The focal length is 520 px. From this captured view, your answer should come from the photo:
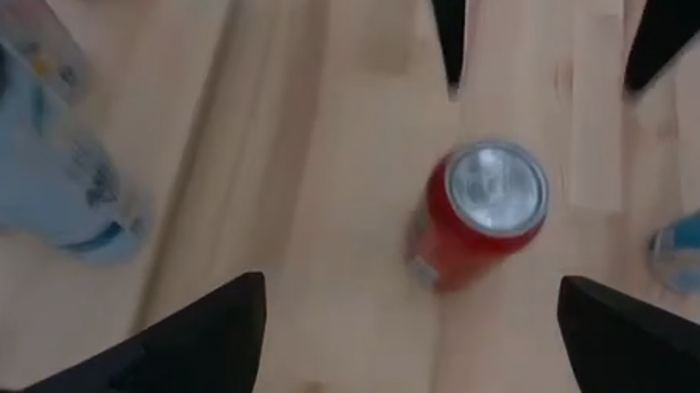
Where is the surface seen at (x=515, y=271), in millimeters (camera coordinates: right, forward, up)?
(120, 366, -55)

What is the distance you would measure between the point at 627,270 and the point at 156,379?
0.385 meters

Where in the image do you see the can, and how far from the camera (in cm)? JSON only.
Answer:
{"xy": [486, 213], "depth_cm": 25.3}

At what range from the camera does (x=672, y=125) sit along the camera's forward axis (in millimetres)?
414

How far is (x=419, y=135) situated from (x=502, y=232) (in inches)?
6.57

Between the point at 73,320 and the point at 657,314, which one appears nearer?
the point at 657,314

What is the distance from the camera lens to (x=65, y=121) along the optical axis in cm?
21.6

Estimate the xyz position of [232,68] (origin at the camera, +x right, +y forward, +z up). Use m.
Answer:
(-0.093, 0.418, 0.101)

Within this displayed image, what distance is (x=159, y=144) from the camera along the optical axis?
0.344m

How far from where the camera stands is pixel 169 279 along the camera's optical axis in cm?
35.6

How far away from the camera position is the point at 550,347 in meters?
0.347

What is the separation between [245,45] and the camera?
0.426 metres

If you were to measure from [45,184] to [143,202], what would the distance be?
0.308 ft

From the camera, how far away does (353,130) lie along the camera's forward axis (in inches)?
15.82

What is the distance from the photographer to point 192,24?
378mm

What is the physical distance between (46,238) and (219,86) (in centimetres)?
19.0

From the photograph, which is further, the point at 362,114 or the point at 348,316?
the point at 362,114

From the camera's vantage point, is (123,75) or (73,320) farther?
(123,75)
